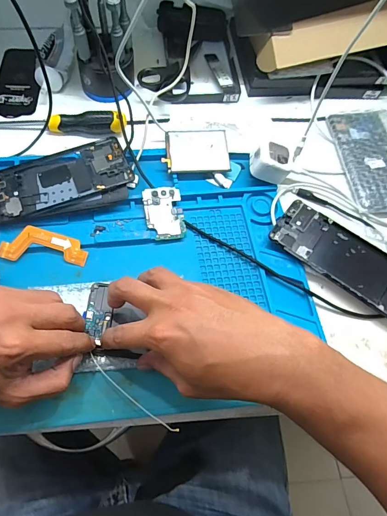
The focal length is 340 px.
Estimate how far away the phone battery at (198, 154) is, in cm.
44.7
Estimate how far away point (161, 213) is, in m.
0.406
